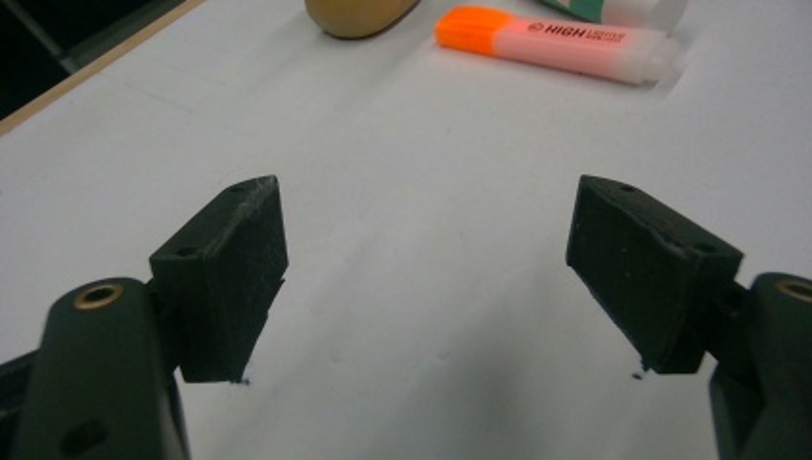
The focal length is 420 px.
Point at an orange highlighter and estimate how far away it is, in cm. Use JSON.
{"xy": [627, 54], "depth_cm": 17.7}
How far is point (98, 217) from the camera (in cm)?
22.0
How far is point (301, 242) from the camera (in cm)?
17.5
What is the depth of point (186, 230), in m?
0.081
